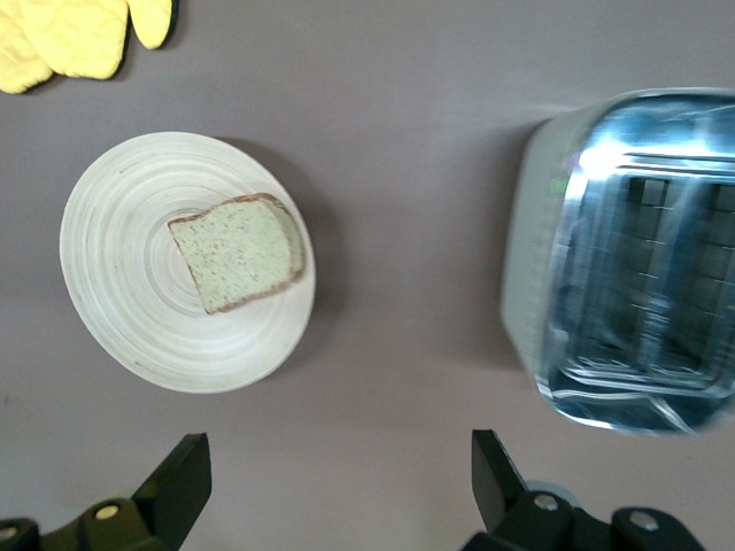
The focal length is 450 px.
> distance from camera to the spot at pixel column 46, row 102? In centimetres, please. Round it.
51 cm
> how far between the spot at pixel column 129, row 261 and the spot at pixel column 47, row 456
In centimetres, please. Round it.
34 cm
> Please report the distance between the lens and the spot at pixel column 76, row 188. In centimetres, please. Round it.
49 cm
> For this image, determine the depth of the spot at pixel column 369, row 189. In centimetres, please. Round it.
50 cm
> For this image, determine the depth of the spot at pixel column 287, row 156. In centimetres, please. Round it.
50 cm
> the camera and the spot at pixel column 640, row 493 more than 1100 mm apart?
no
